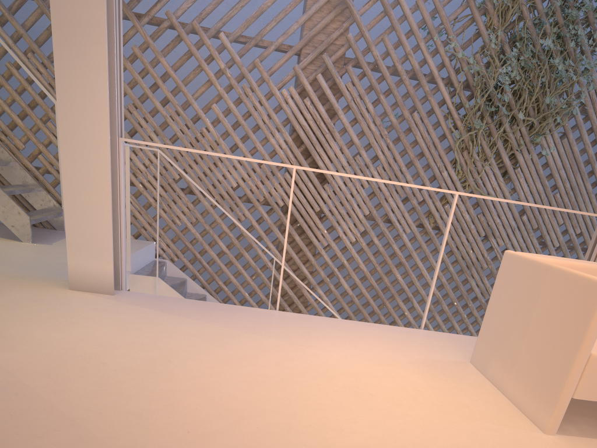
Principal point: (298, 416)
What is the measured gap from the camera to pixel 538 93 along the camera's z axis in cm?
278

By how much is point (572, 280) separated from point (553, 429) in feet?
1.10

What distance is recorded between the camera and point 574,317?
3.44 feet

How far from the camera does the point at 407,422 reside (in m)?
1.06

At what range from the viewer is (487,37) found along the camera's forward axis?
8.51 ft

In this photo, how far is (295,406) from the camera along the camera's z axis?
3.46 feet

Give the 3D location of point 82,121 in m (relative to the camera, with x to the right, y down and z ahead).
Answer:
(-0.65, -0.88, 1.43)

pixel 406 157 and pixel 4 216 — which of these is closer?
pixel 4 216

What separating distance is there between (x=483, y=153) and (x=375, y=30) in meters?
1.71

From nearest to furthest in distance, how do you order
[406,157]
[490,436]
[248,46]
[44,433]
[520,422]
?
[44,433]
[490,436]
[520,422]
[248,46]
[406,157]

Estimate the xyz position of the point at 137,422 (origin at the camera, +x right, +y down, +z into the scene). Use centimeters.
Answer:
(-30, 1, 89)

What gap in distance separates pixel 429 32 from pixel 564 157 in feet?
3.64

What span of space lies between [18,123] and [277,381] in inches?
95.8

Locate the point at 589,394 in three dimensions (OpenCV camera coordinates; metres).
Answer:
(0.65, -0.05, 1.07)

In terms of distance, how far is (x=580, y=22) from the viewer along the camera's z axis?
2.67m

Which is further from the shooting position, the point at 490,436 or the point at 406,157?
the point at 406,157

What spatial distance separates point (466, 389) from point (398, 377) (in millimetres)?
187

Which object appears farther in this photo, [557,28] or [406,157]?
[406,157]

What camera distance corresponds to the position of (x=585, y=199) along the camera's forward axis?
314cm

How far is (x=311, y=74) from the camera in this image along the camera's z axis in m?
2.68

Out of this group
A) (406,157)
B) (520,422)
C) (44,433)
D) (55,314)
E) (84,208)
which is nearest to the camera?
(44,433)

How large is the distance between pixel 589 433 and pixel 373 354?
613 mm

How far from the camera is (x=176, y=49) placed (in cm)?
377
